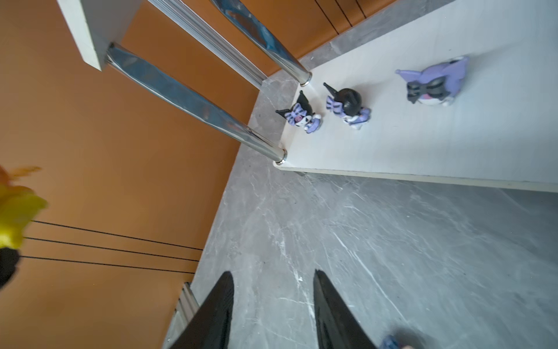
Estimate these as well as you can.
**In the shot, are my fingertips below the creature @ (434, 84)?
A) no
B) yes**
B

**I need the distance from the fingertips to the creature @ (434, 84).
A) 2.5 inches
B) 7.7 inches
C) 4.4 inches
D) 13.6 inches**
B

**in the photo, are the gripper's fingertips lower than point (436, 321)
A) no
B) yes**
A

